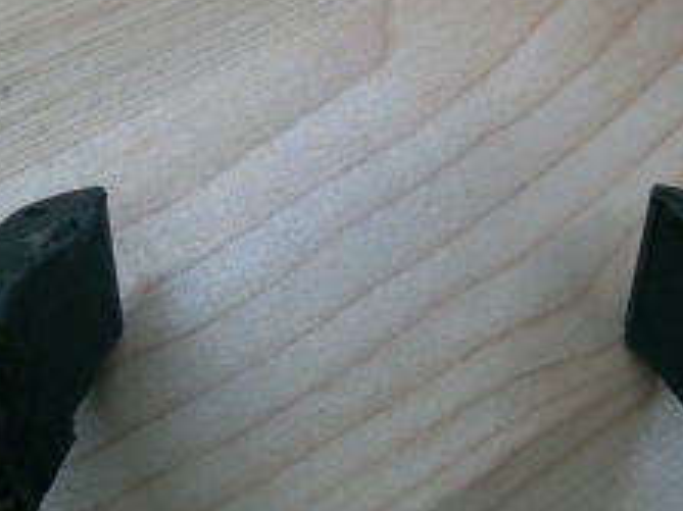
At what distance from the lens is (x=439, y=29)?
0.125 m

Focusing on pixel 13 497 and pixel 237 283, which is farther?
pixel 237 283

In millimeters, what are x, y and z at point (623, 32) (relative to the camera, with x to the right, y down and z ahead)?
(53, -42, 125)

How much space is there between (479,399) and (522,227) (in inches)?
1.15

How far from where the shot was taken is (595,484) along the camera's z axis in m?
0.093

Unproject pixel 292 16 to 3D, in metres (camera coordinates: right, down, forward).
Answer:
(-0.009, -0.045, 0.125)

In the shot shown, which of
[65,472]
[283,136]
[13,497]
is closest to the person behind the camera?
[13,497]

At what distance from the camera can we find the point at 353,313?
102mm

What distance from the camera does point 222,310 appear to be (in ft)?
0.333

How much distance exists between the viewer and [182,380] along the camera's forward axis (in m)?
0.097

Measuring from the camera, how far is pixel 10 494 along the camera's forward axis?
6.6 cm

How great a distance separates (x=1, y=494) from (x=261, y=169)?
63mm

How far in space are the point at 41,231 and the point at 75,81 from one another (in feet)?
0.165

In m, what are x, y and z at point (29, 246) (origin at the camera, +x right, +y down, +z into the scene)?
(-0.035, -0.001, 0.074)

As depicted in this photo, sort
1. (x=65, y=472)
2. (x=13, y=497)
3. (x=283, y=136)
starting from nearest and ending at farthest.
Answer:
(x=13, y=497), (x=65, y=472), (x=283, y=136)

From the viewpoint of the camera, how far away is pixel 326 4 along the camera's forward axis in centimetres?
12.6

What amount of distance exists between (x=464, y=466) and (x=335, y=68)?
0.071 meters

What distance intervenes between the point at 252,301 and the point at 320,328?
0.011m

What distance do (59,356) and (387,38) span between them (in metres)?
0.081

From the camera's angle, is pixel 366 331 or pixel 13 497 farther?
pixel 366 331

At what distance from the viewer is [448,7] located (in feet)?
0.416

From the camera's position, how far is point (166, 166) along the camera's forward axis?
111mm

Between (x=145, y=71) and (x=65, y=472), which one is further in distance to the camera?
(x=145, y=71)
